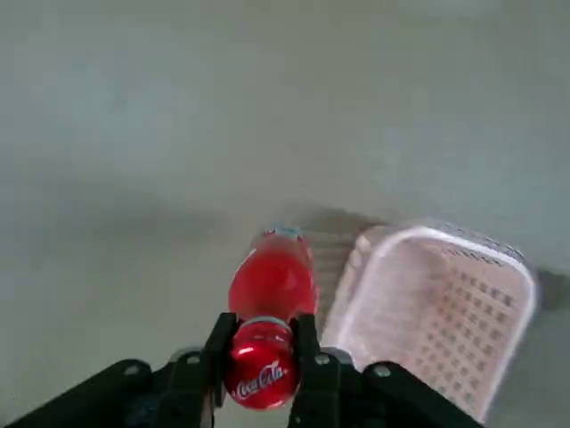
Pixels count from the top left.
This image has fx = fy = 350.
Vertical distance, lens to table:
53.6 cm
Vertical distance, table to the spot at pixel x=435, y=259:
0.0 cm
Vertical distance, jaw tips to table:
38.9 cm
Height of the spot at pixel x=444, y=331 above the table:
4.1 cm
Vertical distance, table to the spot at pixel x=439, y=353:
5.1 cm
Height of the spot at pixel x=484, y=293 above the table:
9.2 cm
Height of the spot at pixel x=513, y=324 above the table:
15.3 cm
